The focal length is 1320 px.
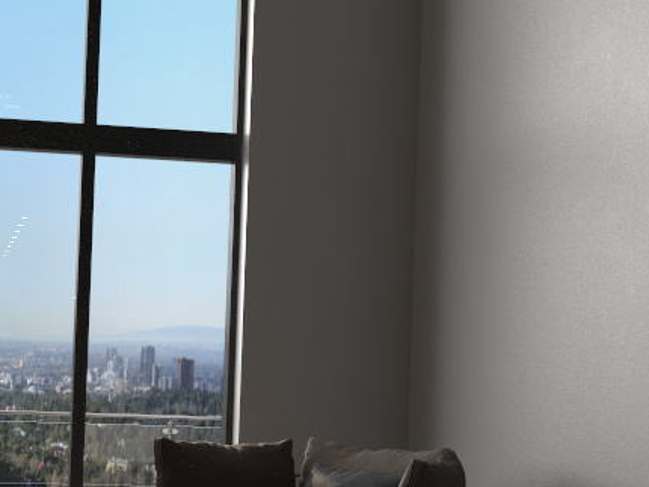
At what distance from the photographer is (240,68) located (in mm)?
7453

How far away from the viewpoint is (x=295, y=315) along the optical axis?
23.8ft

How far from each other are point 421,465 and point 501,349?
1.27m

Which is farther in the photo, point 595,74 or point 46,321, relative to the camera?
point 46,321

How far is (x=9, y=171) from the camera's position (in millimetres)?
7151

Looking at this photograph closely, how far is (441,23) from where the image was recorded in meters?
7.28

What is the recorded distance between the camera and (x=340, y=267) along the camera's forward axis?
24.1 ft

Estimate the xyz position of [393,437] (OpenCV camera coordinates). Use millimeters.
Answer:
(376, 1079, 7350)

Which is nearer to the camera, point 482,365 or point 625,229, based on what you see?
point 625,229

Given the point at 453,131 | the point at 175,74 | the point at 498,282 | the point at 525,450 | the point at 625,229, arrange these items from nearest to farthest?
the point at 625,229
the point at 525,450
the point at 498,282
the point at 453,131
the point at 175,74

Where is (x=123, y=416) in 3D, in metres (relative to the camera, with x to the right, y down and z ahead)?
(-1.11, 0.96, 7.21)

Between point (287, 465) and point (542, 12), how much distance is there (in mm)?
2337

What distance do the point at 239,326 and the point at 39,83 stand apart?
1736 millimetres

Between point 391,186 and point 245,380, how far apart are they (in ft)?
4.47

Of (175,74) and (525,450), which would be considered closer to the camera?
(525,450)

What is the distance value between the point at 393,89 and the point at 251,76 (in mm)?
808

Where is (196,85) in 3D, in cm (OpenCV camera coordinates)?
(-72, -89, 748)

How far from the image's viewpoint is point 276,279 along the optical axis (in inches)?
285

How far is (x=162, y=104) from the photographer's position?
7420 mm

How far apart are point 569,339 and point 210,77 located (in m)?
2.86

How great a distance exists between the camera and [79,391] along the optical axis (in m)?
7.05

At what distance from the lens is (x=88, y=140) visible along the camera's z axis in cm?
718

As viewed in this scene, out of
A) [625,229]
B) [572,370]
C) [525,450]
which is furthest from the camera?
[525,450]
